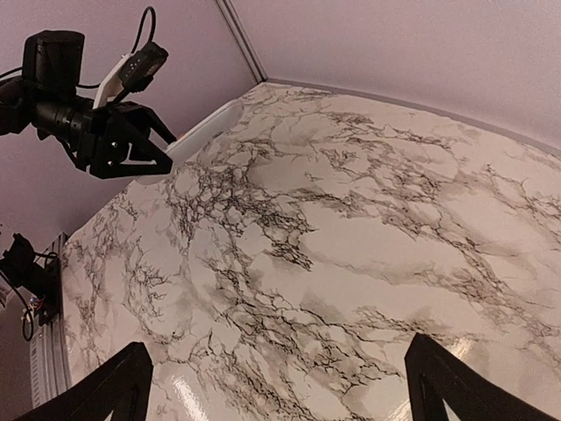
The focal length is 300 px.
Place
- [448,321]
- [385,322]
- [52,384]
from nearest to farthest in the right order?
[448,321] → [385,322] → [52,384]

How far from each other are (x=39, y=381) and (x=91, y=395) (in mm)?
535

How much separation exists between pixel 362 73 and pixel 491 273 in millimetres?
455

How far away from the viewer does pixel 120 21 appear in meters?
0.576

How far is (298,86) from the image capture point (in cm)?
70.3

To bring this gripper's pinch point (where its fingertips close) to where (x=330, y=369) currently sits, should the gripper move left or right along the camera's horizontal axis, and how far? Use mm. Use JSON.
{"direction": "right", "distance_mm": 49}

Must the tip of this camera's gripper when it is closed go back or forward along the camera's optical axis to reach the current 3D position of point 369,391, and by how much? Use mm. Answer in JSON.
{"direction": "forward", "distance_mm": 123}

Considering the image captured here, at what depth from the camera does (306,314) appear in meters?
0.295

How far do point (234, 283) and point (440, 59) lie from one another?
0.447 meters

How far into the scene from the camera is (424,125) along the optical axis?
1.353 ft

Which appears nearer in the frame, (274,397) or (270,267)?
(274,397)

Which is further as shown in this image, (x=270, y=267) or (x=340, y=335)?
(x=270, y=267)

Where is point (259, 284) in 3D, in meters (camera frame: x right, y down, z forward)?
(-0.017, 0.089, 0.344)

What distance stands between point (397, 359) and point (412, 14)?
18.13 inches

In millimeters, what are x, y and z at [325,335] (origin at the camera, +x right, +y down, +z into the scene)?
(50, 122, 271)

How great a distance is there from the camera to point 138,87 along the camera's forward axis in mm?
287

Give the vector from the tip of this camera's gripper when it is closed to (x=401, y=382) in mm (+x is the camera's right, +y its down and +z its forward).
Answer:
(106, 96, 117)

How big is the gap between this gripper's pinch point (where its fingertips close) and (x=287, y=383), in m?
0.193

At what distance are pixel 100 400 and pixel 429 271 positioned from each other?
29.0 cm

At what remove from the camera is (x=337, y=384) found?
23.3 cm

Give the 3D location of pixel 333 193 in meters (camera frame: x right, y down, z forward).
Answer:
(0.080, -0.020, 0.396)

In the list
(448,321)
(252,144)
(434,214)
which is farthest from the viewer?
(252,144)

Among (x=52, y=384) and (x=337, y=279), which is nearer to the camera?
(x=337, y=279)

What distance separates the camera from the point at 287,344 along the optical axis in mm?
279

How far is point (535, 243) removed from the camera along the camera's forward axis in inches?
8.97

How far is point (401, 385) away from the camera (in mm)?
209
